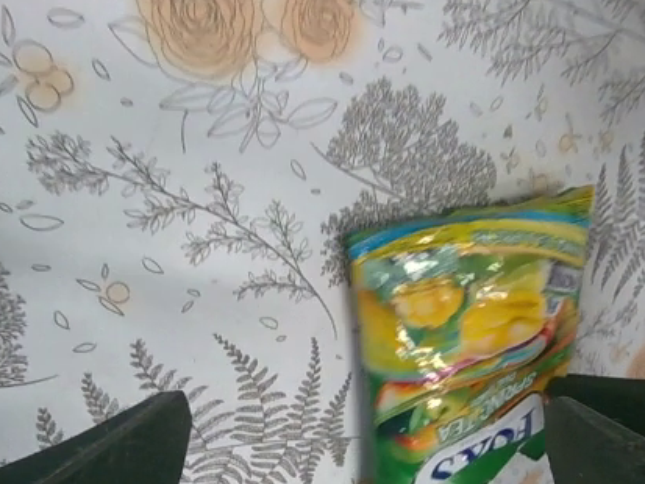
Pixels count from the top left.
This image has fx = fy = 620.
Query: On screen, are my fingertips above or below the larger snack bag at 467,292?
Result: below
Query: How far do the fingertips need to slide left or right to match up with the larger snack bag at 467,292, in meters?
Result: right: 0.042 m
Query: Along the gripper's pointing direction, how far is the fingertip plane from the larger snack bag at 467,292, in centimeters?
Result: 10.0 cm
